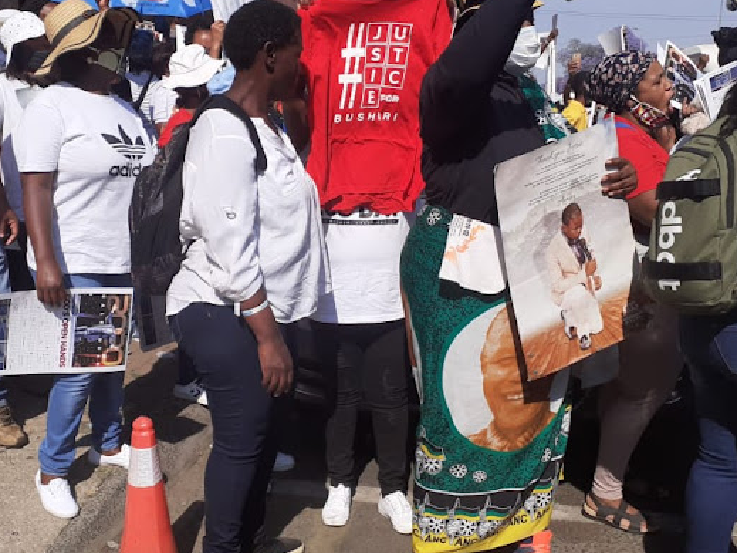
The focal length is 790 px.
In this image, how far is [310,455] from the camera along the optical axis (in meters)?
4.03

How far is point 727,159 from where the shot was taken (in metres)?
2.17

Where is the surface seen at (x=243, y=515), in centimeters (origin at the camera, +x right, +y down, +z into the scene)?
(-44, 84, 279)

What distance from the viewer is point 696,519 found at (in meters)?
2.57

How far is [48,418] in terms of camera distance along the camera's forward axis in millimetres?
3116

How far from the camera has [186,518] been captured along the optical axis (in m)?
3.39

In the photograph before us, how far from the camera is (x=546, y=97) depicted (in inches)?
110

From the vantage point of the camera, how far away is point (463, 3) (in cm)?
262

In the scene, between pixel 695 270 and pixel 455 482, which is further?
pixel 455 482

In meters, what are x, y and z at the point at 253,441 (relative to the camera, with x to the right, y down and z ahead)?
(-0.38, 0.54, 2.58)

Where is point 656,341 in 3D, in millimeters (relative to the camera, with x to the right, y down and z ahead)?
(1141, 257, 3219)

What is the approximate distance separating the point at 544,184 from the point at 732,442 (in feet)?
3.16

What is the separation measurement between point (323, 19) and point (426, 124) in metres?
1.06

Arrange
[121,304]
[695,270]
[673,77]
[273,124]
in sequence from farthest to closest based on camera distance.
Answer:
[673,77] > [121,304] > [273,124] > [695,270]

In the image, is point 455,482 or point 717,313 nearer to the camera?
point 717,313

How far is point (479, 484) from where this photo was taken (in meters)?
2.75

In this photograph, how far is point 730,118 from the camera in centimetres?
227

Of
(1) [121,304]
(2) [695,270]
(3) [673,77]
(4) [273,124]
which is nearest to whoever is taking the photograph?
(2) [695,270]

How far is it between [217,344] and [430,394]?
2.45 feet

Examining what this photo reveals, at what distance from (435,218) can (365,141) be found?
663 millimetres

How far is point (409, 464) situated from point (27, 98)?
2.62m

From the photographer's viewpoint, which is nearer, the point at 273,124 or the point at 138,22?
the point at 273,124

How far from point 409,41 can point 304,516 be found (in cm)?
205
